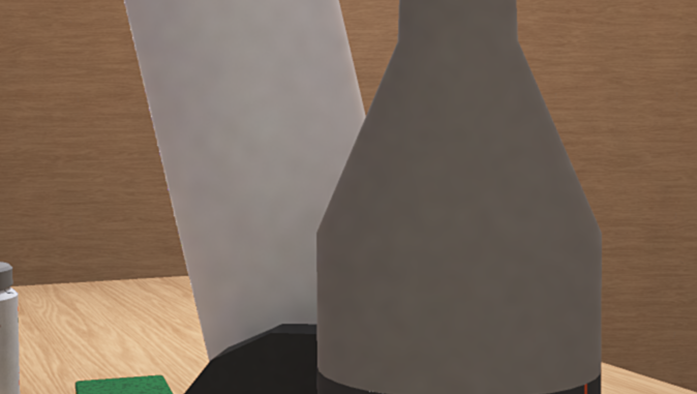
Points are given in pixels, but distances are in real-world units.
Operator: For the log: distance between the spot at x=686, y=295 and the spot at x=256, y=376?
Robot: Approximately 256.0 cm.
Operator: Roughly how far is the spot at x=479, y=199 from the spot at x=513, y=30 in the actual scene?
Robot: The distance is about 5.1 cm.
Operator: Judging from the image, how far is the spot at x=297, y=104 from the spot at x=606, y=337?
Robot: I'd say 251.5 cm.
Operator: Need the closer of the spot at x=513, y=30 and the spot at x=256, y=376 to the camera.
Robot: The spot at x=513, y=30 is nearer the lens.
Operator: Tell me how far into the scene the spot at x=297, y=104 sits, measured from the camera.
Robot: Around 38.6 cm.
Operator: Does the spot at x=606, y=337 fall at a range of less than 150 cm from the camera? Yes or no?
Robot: no
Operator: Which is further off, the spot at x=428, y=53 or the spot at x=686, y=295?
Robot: The more distant is the spot at x=686, y=295.
